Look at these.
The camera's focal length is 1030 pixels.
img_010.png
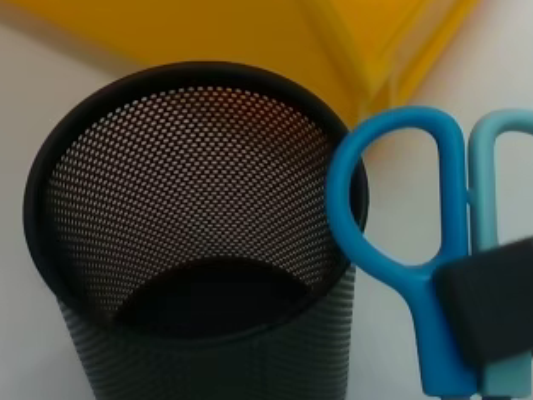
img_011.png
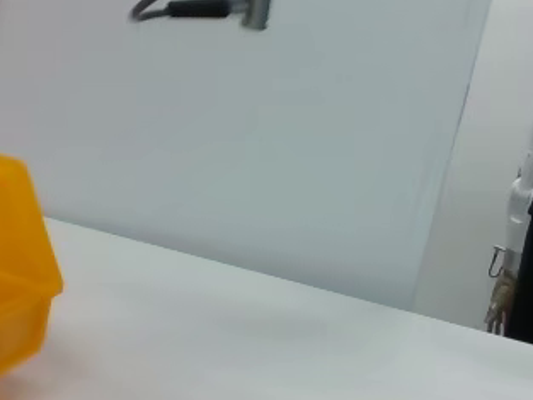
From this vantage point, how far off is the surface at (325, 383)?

Roughly 64.8 cm

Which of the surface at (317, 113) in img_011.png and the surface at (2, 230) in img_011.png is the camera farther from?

The surface at (317, 113) in img_011.png

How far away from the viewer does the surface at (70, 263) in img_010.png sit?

Roughly 27.7 cm

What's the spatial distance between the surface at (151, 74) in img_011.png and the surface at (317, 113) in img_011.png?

Roughly 14.0 cm

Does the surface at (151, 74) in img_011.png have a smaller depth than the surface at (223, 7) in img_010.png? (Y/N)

N

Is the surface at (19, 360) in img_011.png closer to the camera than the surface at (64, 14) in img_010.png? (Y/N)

N

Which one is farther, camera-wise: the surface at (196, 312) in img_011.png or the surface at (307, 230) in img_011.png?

The surface at (307, 230) in img_011.png

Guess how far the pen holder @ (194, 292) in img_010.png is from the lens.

Roughly 34.1 cm

